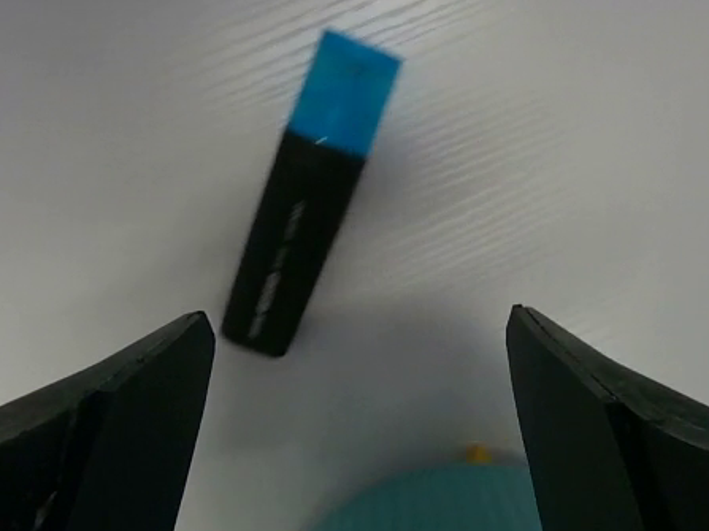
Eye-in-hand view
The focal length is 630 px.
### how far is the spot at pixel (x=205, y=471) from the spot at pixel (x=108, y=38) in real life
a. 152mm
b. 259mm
a.

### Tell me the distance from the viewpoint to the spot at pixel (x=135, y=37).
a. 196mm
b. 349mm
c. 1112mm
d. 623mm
a.

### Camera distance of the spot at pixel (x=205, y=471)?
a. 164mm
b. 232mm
b.

